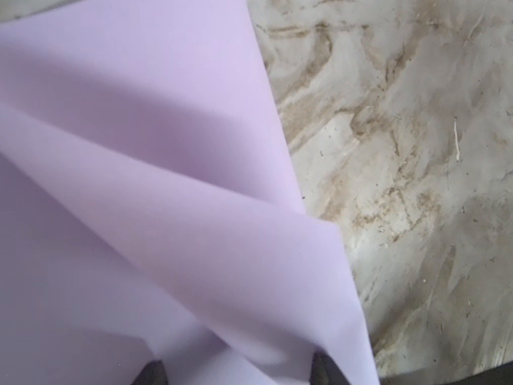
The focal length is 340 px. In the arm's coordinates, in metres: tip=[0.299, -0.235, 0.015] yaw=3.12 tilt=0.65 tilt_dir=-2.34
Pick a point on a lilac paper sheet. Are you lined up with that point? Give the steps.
Lilac paper sheet: at (68, 254)
Going straight down, the gripper lands at: (215, 364)
Gap right in the image ≈ -0.040 m
Gap up in the image ≈ 0.034 m
Image right, in the arm's axes = (cos(yaw), sin(yaw)) = (cos(3.12), sin(3.12)) = (-1.000, 0.022)
Image up, in the arm's axes = (-sin(yaw), cos(yaw)) = (-0.022, -1.000)
Move = gap right × image right + gap up × image up = -0.040 × (-1.000, 0.022) + 0.034 × (-0.022, -1.000) = (0.039, -0.035) m
Target = tip + move = (0.299, -0.235) + (0.039, -0.035) = (0.338, -0.270) m
Distance to move = √(0.039² + (-0.035)²) = 0.052 m
Lined up (within 0.02 m)? 0.052 ≥ 0.02, so no
